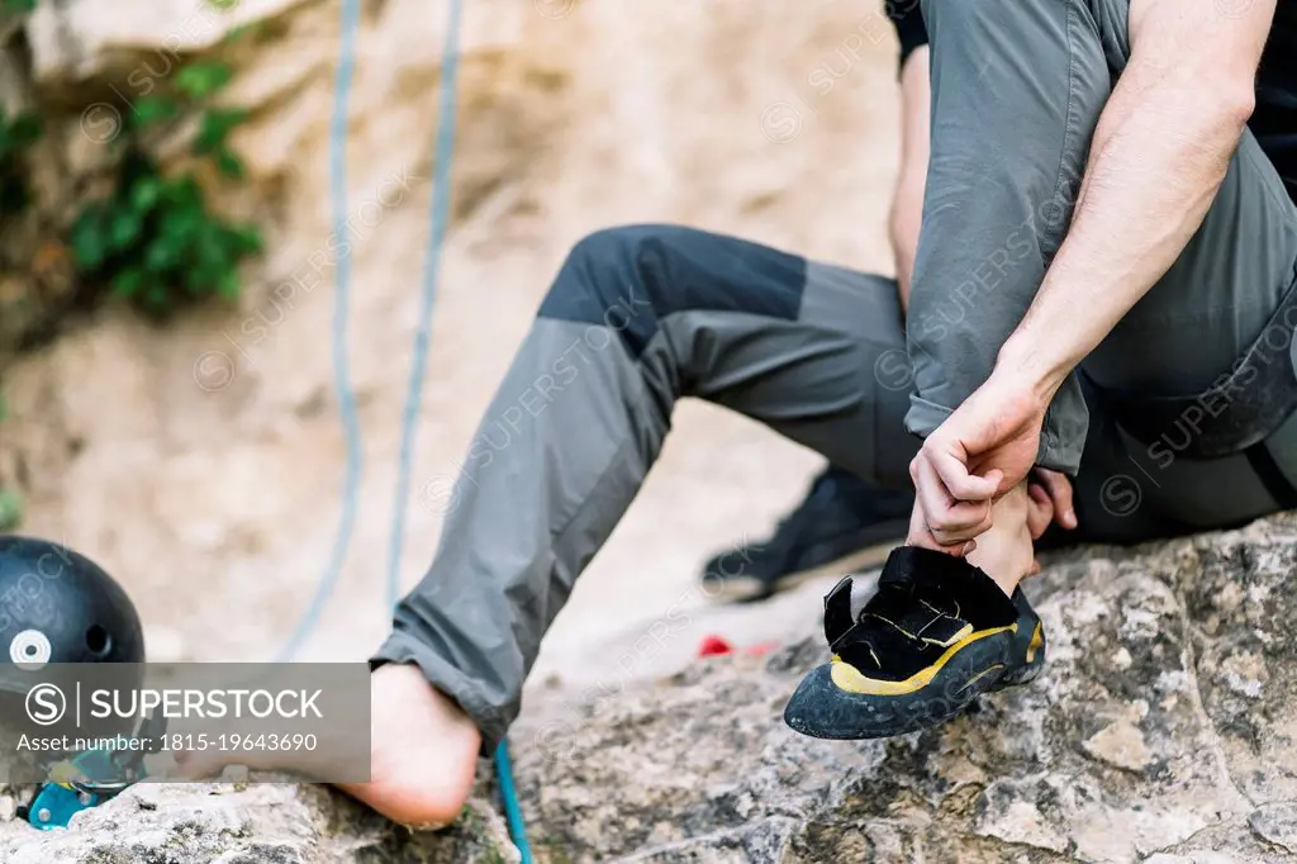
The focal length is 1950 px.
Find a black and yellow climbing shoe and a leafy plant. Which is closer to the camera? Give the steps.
Black and yellow climbing shoe: at (916, 650), depth ≈ 149.3 cm
Leafy plant: at (167, 208), depth ≈ 372.2 cm
Comparison: 149.3 < 372.2
Answer: black and yellow climbing shoe
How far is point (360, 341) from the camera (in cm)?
381.8
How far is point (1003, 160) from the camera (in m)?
1.52
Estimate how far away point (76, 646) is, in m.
1.76
